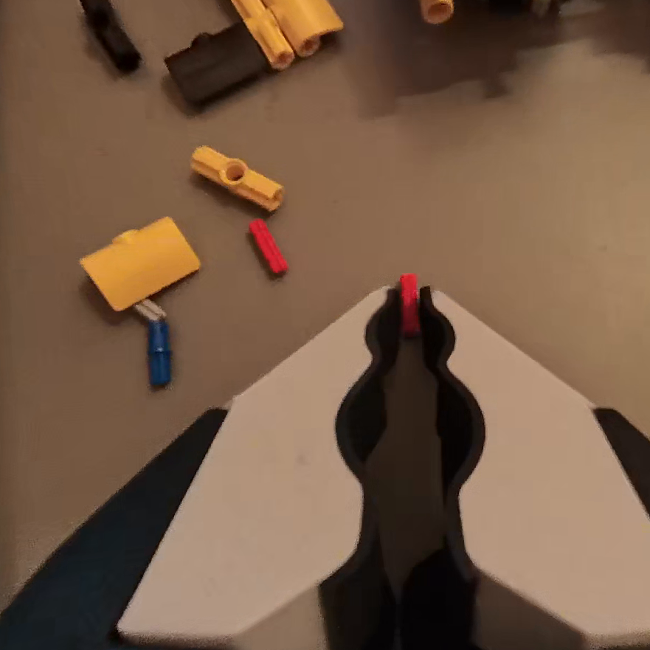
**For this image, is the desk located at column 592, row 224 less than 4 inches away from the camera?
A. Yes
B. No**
B

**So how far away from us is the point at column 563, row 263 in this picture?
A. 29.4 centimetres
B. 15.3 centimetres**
B

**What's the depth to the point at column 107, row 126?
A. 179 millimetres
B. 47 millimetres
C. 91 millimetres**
A

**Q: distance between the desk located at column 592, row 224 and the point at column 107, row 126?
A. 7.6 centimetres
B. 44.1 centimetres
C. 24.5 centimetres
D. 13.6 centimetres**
D

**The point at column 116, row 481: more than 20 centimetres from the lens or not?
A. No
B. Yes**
A

